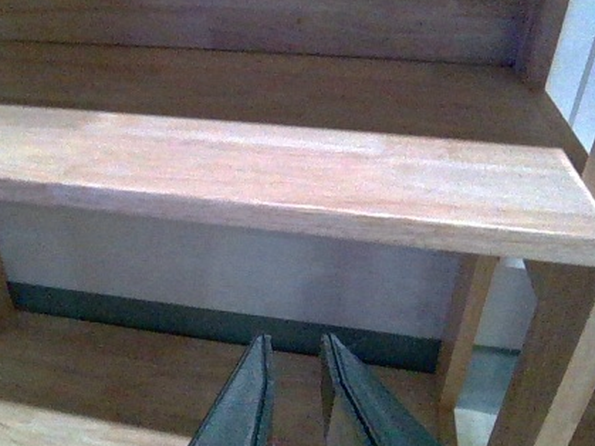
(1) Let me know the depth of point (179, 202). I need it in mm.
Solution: about 306 mm
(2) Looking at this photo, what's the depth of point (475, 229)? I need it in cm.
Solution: about 28.7 cm
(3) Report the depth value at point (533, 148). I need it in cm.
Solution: about 37.1 cm
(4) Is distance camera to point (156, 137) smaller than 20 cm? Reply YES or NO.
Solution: NO
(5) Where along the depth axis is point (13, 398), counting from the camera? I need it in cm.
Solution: about 68.0 cm
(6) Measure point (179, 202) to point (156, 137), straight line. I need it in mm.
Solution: about 82 mm
